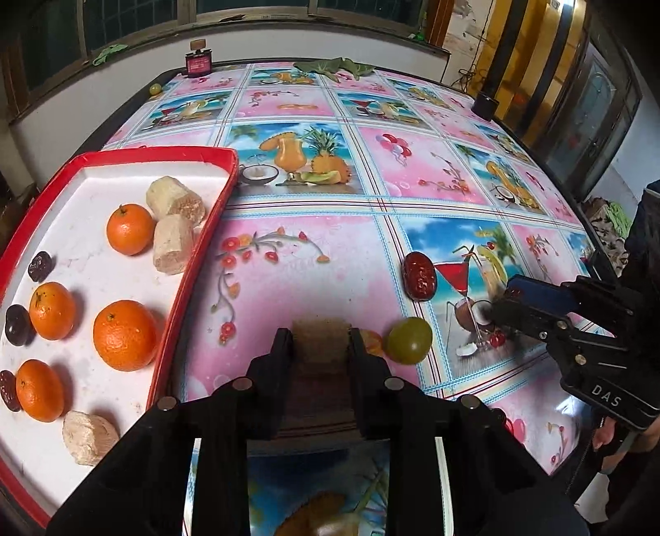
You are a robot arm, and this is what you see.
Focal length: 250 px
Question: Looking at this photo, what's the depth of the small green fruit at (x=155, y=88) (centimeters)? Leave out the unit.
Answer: 31.7

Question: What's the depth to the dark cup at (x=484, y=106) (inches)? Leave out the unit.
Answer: 16.0

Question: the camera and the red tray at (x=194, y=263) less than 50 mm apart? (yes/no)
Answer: No.

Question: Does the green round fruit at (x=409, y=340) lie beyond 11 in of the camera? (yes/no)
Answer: No.

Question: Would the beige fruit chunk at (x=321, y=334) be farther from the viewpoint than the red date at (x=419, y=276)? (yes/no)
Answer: No.

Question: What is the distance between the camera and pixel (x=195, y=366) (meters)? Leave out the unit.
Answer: 0.116

